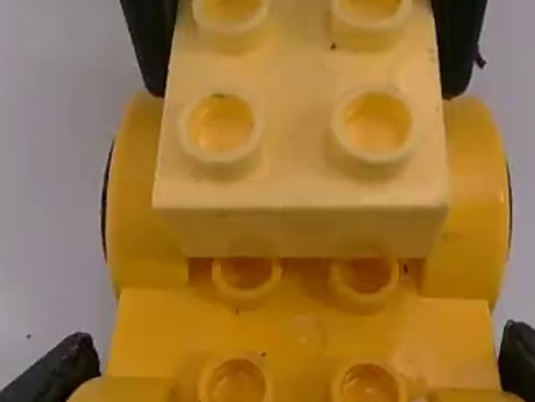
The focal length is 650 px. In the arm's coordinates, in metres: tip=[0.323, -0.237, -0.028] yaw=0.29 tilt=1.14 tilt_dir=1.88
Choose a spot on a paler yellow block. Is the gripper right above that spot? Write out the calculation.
Paler yellow block: at (300, 126)
Spot straight below the gripper: (297, 363)
Offset right in the image ≈ 0.002 m
Offset up in the image ≈ 0.014 m
Image right, in the arm's axes = (cos(yaw), sin(yaw)) = (cos(0.29), sin(0.29)) = (0.958, 0.286)
Image up, in the arm's axes = (-sin(yaw), cos(yaw)) = (-0.286, 0.958)
Move = offset right × image right + offset up × image up = 0.002 × (0.958, 0.286) + 0.014 × (-0.286, 0.958) = (-0.002, 0.014) m
Target = tip + move = (0.323, -0.237) + (-0.002, 0.014) = (0.321, -0.223) m
Distance to move = √((-0.002)² + 0.014²) = 0.014 m
Lined up (within 0.02 m)? 0.014 < 0.02, so yes
